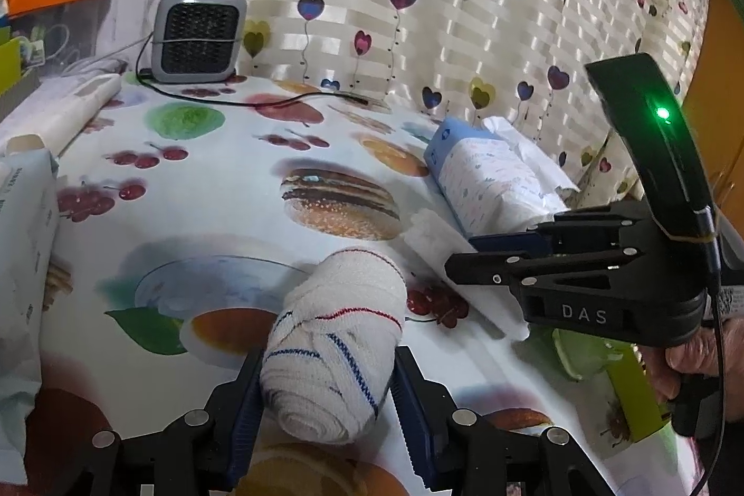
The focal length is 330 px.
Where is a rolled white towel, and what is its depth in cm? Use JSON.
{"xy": [336, 335], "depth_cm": 9.7}
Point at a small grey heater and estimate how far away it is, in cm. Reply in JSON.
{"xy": [199, 37], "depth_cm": 30.8}
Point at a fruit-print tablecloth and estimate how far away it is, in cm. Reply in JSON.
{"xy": [223, 208], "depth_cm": 20.2}
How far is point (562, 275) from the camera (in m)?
0.11
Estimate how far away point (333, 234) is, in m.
0.21
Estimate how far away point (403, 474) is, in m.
0.12
